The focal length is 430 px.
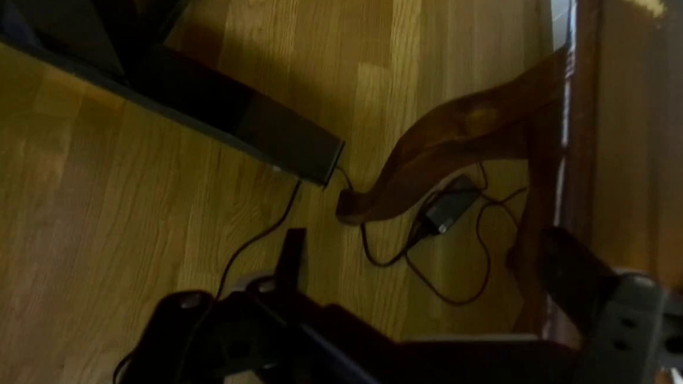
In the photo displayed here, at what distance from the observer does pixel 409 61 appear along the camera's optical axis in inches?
30.86

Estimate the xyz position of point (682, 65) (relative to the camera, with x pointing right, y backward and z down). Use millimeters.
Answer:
(153, -192, -57)

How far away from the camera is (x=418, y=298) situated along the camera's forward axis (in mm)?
686

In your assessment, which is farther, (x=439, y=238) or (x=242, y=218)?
(x=439, y=238)

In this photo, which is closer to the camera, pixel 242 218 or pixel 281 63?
pixel 242 218

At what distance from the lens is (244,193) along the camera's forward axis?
0.66 meters

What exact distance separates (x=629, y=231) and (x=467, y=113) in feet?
0.53

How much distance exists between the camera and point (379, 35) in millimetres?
781

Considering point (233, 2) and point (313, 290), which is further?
point (233, 2)

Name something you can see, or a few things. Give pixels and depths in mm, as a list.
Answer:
- power adapter [451,204]: 715 mm
- table [641,128]: 175 mm
- wooden floor [144,209]: 625 mm

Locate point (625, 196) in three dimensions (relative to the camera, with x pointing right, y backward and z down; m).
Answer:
(0.109, -0.164, 0.002)

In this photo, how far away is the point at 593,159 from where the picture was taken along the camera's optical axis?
0.542 ft

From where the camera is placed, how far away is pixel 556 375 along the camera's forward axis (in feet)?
0.28

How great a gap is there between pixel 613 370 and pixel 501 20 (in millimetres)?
917

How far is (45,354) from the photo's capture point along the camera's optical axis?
0.56 m

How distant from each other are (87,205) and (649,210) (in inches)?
25.50

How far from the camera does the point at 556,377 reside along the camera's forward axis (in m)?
0.08

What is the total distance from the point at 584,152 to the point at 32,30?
0.56 m
